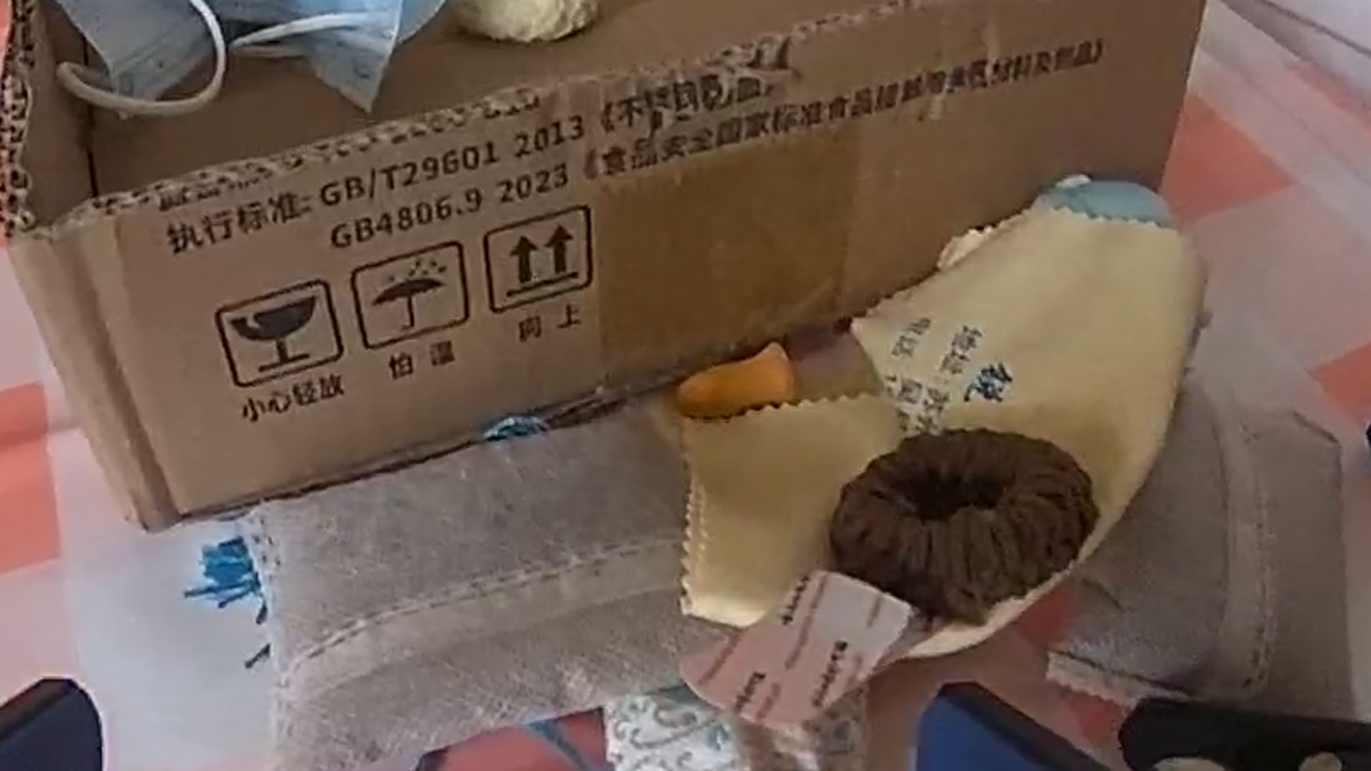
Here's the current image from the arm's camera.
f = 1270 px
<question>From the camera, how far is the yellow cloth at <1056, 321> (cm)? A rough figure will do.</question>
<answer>23 centimetres</answer>
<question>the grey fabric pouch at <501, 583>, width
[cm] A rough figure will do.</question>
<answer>7 centimetres</answer>
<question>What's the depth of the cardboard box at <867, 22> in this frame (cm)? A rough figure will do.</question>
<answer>22 centimetres</answer>
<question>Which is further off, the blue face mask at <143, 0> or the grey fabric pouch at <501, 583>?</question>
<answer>the blue face mask</answer>
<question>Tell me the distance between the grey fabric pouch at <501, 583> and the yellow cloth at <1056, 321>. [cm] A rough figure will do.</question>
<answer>12 centimetres</answer>
